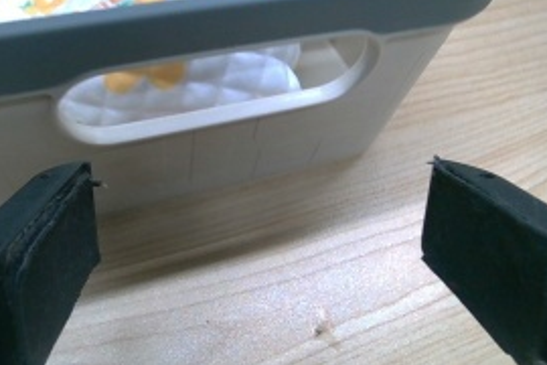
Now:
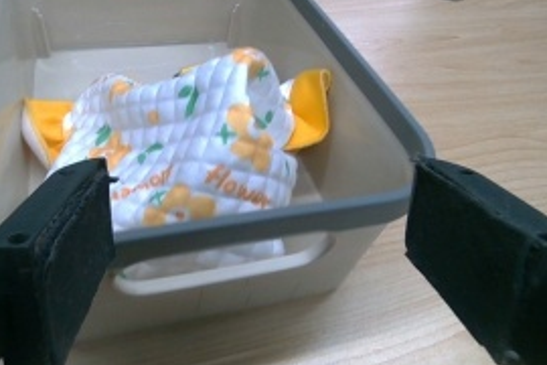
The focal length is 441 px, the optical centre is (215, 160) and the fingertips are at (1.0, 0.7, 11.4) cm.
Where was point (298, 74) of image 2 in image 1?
out of view
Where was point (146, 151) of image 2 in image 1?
out of view
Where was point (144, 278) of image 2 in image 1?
[112, 124]
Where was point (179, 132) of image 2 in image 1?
out of view
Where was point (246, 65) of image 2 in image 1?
out of view
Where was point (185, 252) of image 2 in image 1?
[166, 58]
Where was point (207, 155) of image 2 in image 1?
out of view
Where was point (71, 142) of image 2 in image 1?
out of view
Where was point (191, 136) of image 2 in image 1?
out of view
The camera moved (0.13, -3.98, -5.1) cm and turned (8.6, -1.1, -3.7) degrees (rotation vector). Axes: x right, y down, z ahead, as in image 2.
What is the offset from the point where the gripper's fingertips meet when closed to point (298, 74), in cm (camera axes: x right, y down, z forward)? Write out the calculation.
Match in image 1: out of view, so can't triangulate
Depth: about 29.1 cm
Right of the camera = (x - centre x) * depth / focal length = (298 - 215) * 29.1 / 441 = 5.5 cm
Down from the camera = (y - centre y) * depth / focal length = (74 - 160) * 29.1 / 441 = -5.7 cm
Offset = (right, down, depth) - fingertips = (5.5, -5.7, 29.1) - (1.0, 0.7, 11.4) = (4.5, -6.4, 17.7) cm
Between the fingers? no
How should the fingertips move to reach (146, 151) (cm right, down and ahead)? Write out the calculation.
Match in image 1: out of view, so can't triangulate
Depth: about 21.3 cm
Right of the camera = (x - centre x) * depth / focal length = (146 - 215) * 21.3 / 441 = -3.3 cm
Down from the camera = (y - centre y) * depth / focal length = (151 - 160) * 21.3 / 441 = -0.4 cm
Offset = (right, down, depth) - fingertips = (-3.3, -0.4, 21.3) - (1.0, 0.7, 11.4) = (-4.3, -1.1, 9.9) cm
Between the fingers? no
